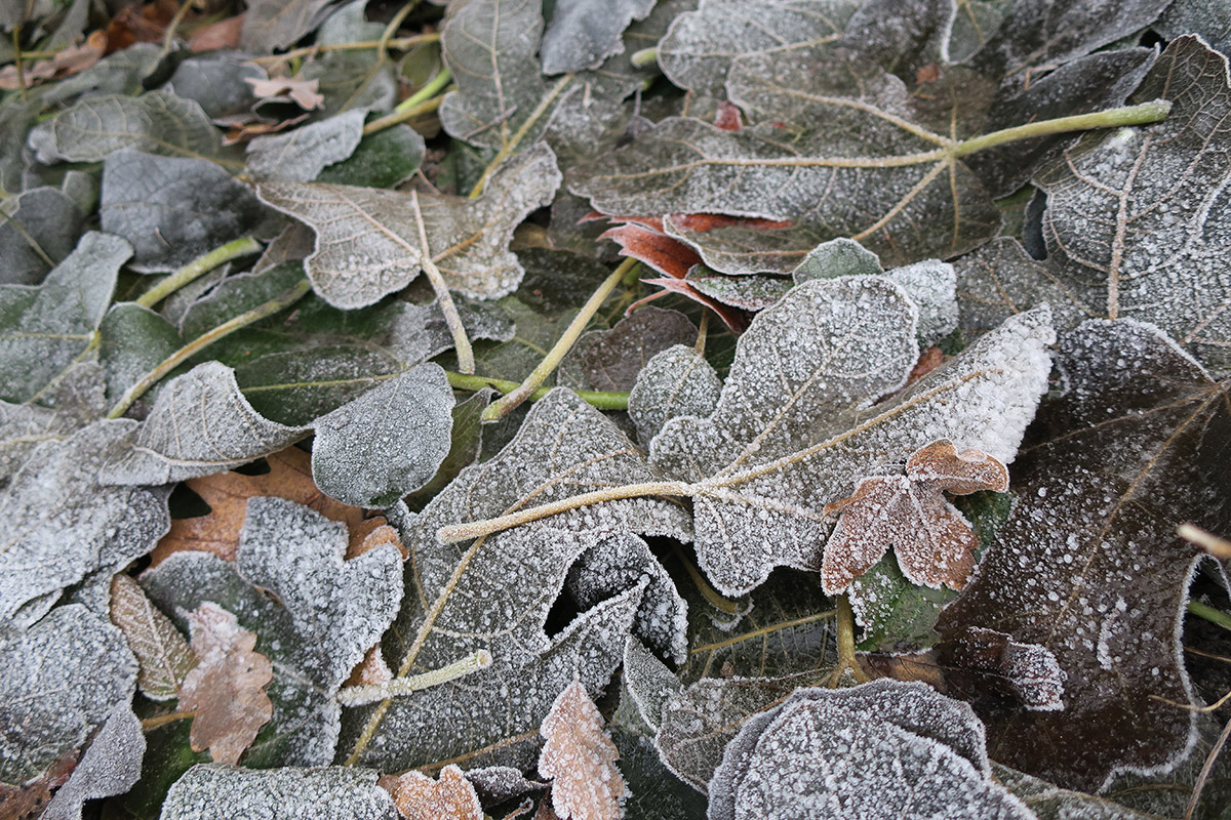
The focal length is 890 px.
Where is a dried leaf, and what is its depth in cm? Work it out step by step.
Position in the image: (398, 241)
Edge pixels: (316, 244), (550, 197)
Span in pixels = √((550 − 316)² + (244 − 197)²) = 239 px
Actual span ≈ 8.3 cm
Distance from the camera = focal length × actual span ÷ span in pixels = 890 × 8.3 ÷ 239 = 30.9 cm
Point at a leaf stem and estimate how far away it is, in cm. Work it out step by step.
Position in the image: (559, 507)
Edge pixels: (436, 535), (689, 486)
Span in pixels = √((689 − 436)² + (535 − 486)²) = 258 px
Actual span ≈ 6.9 cm
Distance from the camera = focal length × actual span ÷ span in pixels = 890 × 6.9 ÷ 258 = 23.8 cm
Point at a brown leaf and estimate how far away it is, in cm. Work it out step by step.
Position in the image: (234, 506)
Edge pixels: (150, 556), (382, 519)
Span in pixels = √((382 − 150)² + (556 − 519)²) = 235 px
Actual span ≈ 7.3 cm
Distance from the camera = focal length × actual span ÷ span in pixels = 890 × 7.3 ÷ 235 = 27.6 cm
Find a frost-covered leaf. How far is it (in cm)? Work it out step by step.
Position in the image: (835, 420)
Edge pixels: (690, 494), (1045, 314)
Span in pixels = √((1045 − 690)² + (494 − 314)²) = 398 px
Actual span ≈ 10.7 cm
Distance from the camera = focal length × actual span ÷ span in pixels = 890 × 10.7 ÷ 398 = 23.9 cm
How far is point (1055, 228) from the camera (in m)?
0.262
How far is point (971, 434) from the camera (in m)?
0.226
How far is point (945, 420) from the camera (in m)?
0.229
